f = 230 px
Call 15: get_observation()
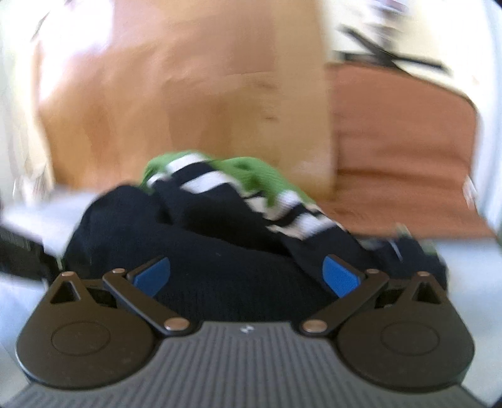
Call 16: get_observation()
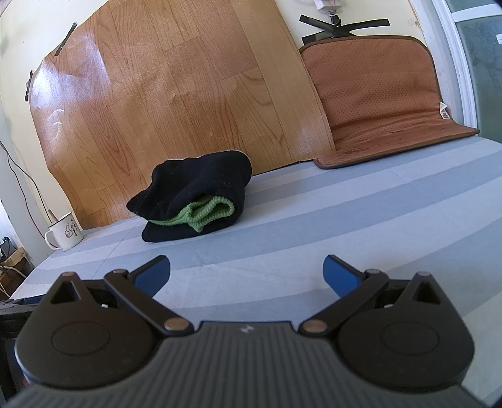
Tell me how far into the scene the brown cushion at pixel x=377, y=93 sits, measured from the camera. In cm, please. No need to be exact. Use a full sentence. From where the picture was taken, the brown cushion at pixel x=377, y=93 is about 38 centimeters away.
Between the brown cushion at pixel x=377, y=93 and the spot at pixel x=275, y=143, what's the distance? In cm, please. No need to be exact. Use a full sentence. The straight-line distance between the brown cushion at pixel x=377, y=93 and the spot at pixel x=275, y=143 is 24 centimeters.
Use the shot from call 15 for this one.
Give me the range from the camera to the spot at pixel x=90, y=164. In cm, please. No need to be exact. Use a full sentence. In camera coordinates, the spot at pixel x=90, y=164 has a depth of 50 centimeters.
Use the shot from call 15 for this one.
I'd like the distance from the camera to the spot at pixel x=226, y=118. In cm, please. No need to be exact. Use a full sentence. The camera is separated from the spot at pixel x=226, y=118 by 40 centimeters.
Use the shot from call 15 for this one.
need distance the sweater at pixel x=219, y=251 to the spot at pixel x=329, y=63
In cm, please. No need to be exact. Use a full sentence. The distance from the sweater at pixel x=219, y=251 to the spot at pixel x=329, y=63 is 34 centimeters.
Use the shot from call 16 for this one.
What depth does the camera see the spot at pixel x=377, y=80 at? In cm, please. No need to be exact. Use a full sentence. In camera coordinates, the spot at pixel x=377, y=80 has a depth of 37 centimeters.
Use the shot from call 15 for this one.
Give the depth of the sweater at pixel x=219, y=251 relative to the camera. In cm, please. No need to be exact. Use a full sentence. The distance between the lens and the sweater at pixel x=219, y=251 is 14 centimeters.
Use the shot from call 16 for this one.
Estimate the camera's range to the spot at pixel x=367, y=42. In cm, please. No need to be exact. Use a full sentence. Relative to the camera, the spot at pixel x=367, y=42 sits at a depth of 34 centimeters.
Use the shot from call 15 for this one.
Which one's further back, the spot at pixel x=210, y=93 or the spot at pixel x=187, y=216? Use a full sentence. Out of the spot at pixel x=210, y=93 and the spot at pixel x=187, y=216, the one further from the camera is the spot at pixel x=210, y=93.
